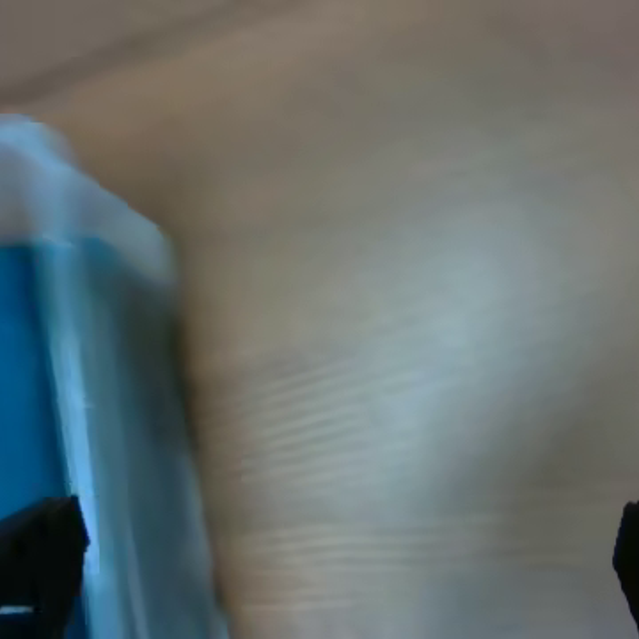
Q1. Which way is the container located at (116, 409), left or right of the gripper jaws?
Options: left | right
A1. left

Q2. What is the depth gap between the gripper fingertips and the container located at (116, 409), along the approach direction only?
Options: 19 centimeters | 37 centimeters
A2. 19 centimeters

